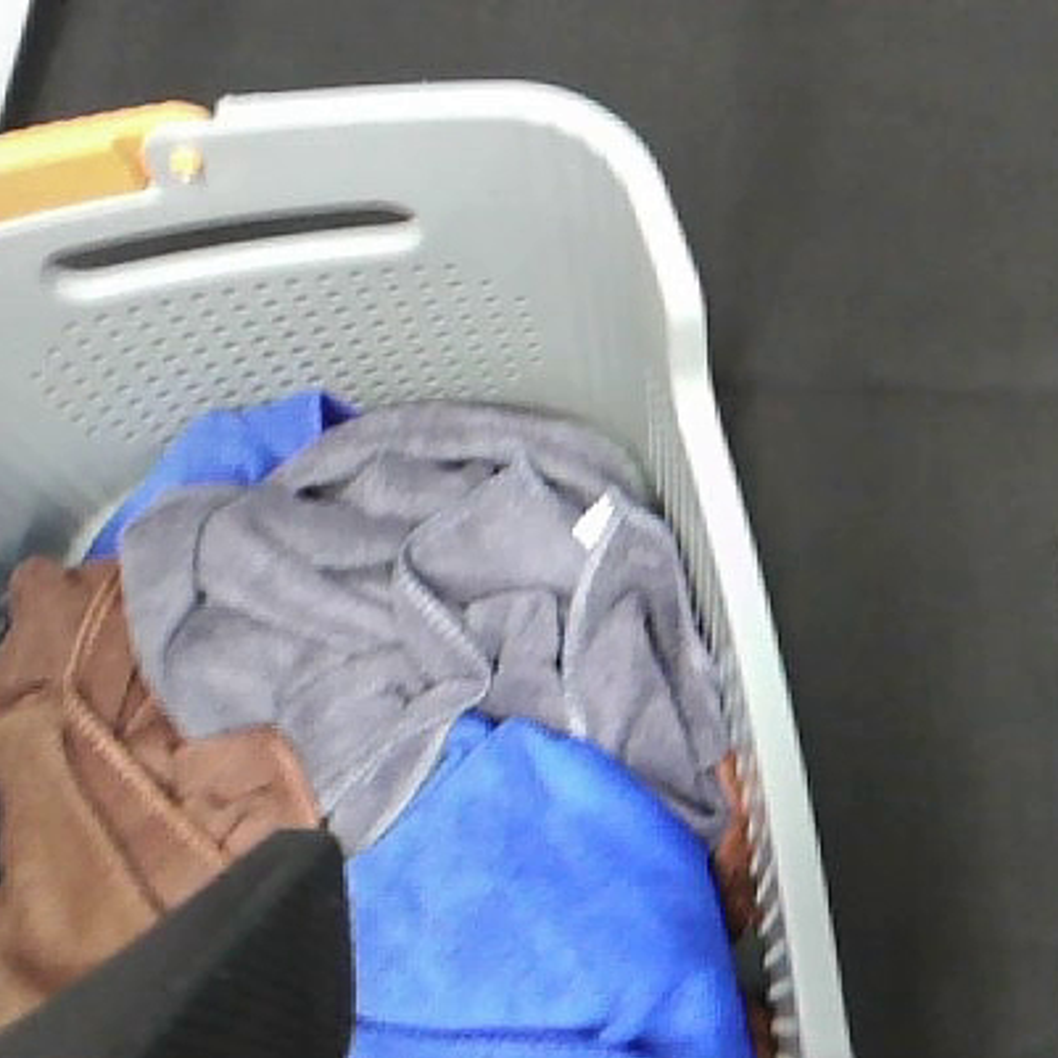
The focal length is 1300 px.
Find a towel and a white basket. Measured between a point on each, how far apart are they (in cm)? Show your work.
Towel: at (447, 560), depth ≈ 46.4 cm
White basket: at (484, 249), depth ≈ 42.6 cm
Offset in the image plane ≈ 10.3 cm
Depth offset = 46.4 - 42.6 = 3.8 cm
Straight-line distance = sqrt(offset in the image plane^2 + depth offset^2) = sqrt(10.3^2 + 3.8^2) = 11.0 cm
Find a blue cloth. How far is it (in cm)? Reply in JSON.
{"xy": [542, 951], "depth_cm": 40.7}
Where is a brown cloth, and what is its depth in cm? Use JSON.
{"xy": [125, 816], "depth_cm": 41.6}
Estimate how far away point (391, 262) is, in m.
0.429
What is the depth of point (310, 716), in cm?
44.3
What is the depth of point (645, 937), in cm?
40.4
